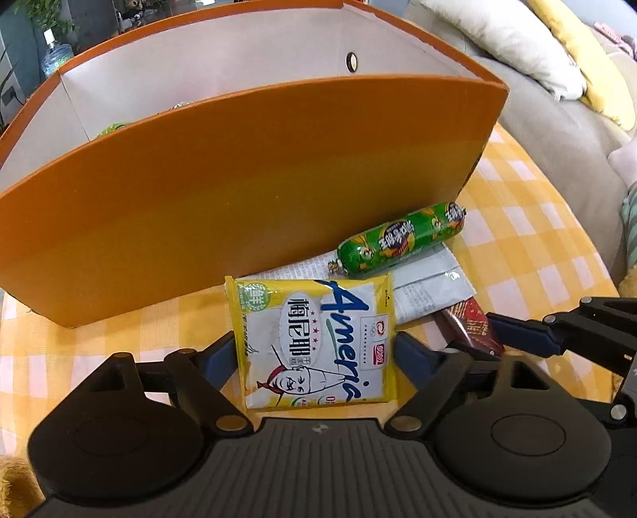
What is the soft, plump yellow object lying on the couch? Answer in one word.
Pillow
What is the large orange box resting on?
A checkered tablecloth
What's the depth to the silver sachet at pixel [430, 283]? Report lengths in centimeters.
15.9
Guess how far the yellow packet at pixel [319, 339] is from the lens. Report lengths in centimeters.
13.1
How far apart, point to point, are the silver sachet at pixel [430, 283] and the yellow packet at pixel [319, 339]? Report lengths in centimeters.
7.2
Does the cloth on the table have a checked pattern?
Yes, the cloth has a checked pattern.
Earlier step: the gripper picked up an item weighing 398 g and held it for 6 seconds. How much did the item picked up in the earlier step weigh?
The item weighed 398 g.
